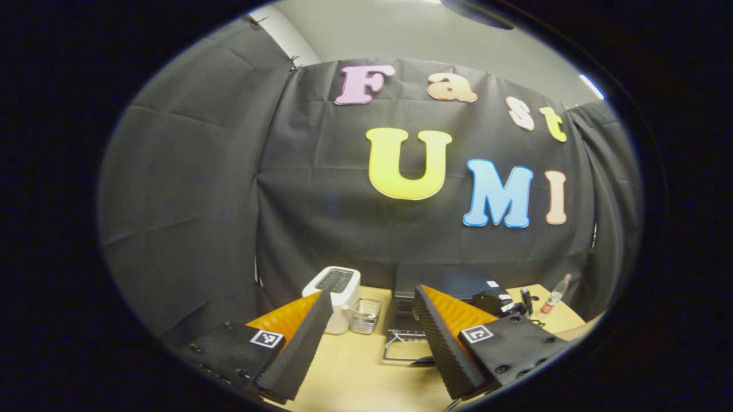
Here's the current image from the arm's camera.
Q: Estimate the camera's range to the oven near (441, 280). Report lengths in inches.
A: Approx. 18.4 in
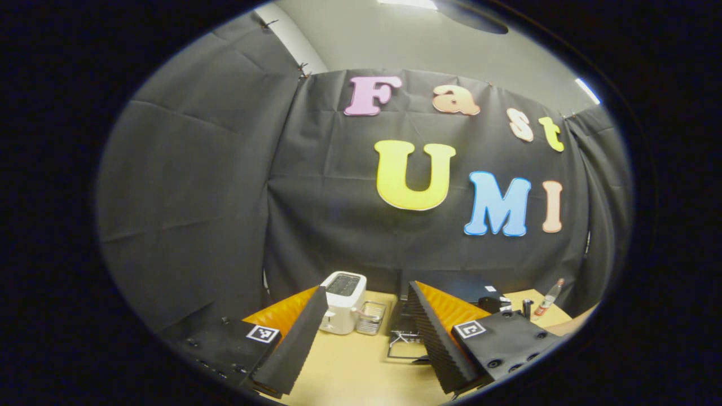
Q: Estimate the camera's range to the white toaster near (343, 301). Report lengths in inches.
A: Approx. 16.9 in
